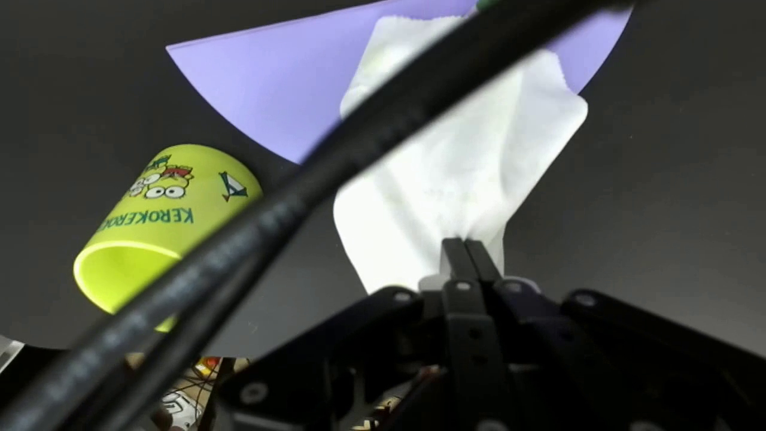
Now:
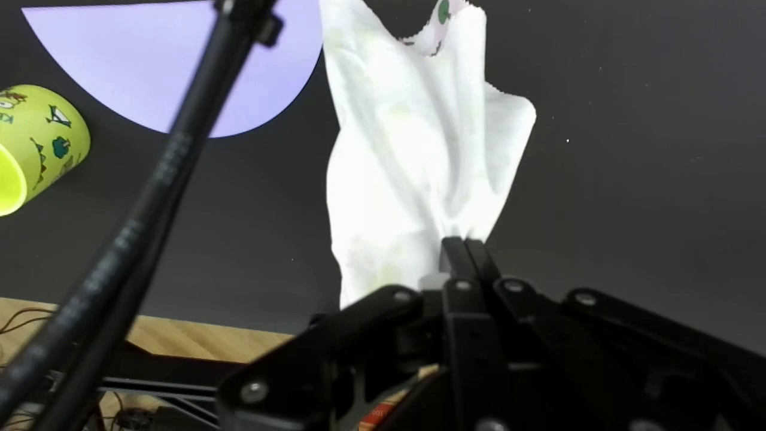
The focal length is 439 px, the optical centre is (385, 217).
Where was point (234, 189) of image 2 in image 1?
hidden
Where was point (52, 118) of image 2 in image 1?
[229, 192]
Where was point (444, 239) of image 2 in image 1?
moved
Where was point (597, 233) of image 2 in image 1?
out of view
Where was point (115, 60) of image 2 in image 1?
[296, 98]
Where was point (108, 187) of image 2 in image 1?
[285, 246]
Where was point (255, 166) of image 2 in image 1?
hidden
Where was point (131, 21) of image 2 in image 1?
[320, 39]
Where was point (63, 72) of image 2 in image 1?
[226, 123]
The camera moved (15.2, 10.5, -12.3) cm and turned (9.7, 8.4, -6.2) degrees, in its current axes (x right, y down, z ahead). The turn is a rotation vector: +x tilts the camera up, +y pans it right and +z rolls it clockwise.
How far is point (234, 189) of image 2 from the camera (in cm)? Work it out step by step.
Same point in image 1: hidden, so can't triangulate
Estimated depth: about 46.6 cm
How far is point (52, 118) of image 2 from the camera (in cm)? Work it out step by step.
Same point in image 1: (229, 192)
Lens distortion: small
With the camera's turn undone = (229, 192) rotated by (-9.7, -8.4, 6.2) degrees = (151, 246)
Disparity in y = 246 - 118 = 128 px
Pixels from centre = 246 - 217 = 29 px
Depth = (focal length * move down - pixels from centre * move ahead) / disparity = (439 * 10.5 - 29 * (-12.3)) / 128 = (4609.5 - (-356.7)) / 128 = 4966.2 / 128 = 38.8 cm
